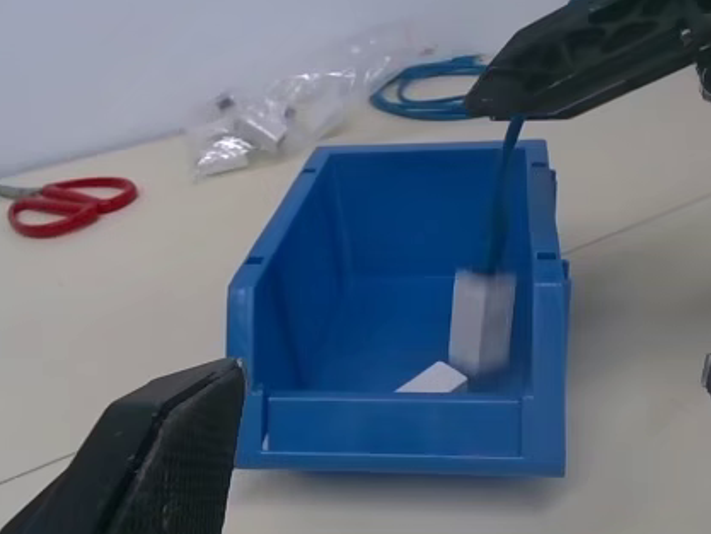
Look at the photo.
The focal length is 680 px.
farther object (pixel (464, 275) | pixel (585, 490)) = pixel (464, 275)
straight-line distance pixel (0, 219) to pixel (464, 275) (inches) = 16
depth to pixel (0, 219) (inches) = 22
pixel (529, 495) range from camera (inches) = 9
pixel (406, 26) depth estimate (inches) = 28
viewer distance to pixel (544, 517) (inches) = 9
